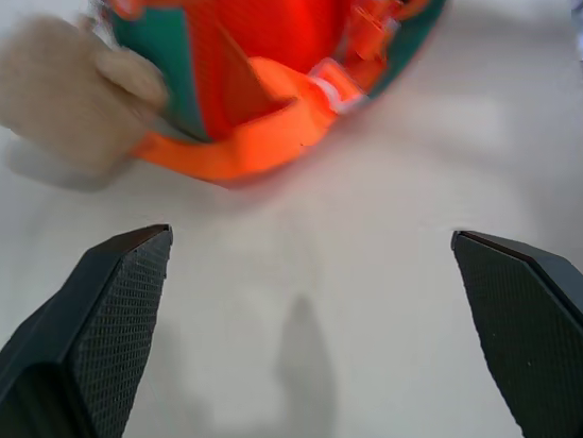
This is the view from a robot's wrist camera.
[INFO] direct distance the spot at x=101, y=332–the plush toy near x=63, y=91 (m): 0.166
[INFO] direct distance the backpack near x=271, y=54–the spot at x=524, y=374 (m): 0.179
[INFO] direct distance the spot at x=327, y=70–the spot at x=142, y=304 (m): 0.177
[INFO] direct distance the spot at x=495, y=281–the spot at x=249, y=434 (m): 0.124
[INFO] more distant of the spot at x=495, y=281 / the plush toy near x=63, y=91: plush toy near x=63, y=91
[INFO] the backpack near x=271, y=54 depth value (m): 0.207
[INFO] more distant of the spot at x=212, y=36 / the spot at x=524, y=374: spot at x=212, y=36
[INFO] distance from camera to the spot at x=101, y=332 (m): 0.065
